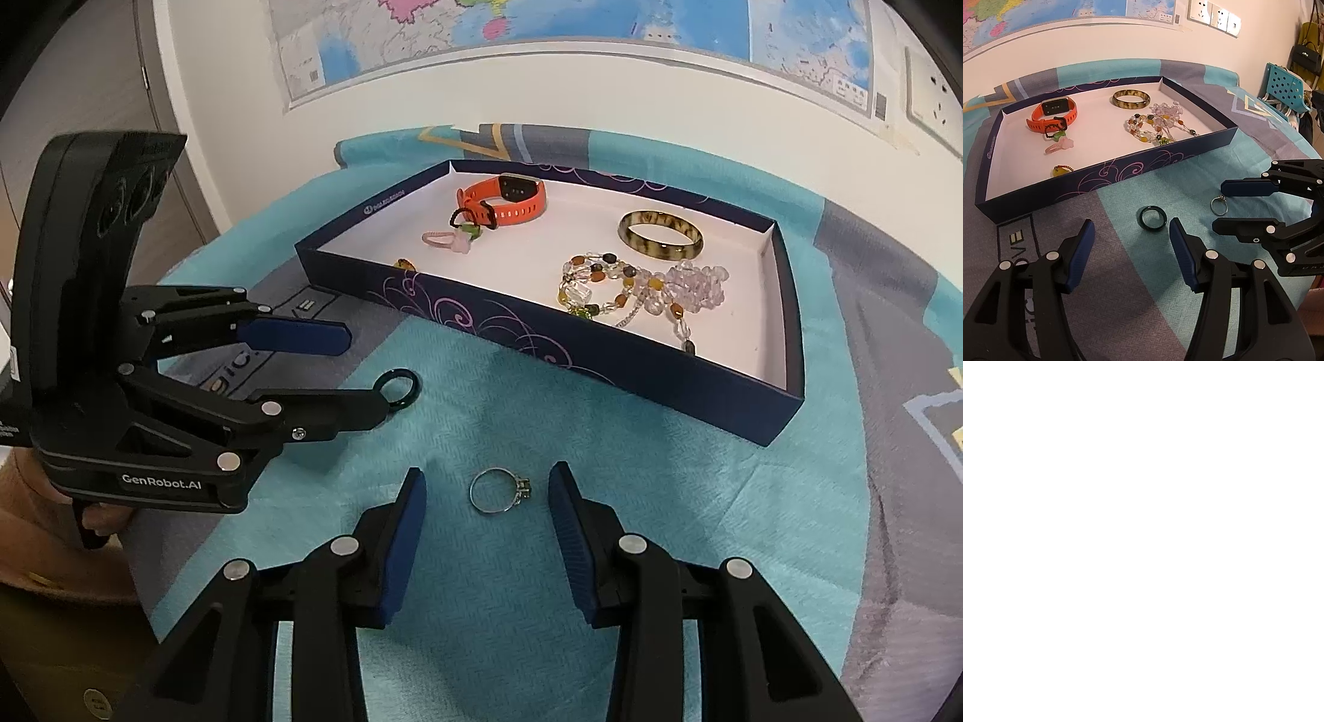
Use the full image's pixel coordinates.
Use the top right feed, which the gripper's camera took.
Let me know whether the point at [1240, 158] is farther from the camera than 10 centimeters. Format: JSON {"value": true}
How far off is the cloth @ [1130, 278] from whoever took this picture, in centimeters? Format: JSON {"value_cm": 10.5}
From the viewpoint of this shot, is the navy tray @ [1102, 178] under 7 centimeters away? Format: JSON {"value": false}
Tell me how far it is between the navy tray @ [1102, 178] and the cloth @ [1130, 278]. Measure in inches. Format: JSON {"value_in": 3.2}
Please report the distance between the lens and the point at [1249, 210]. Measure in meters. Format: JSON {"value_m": 0.153}
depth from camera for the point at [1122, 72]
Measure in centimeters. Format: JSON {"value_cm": 33.5}
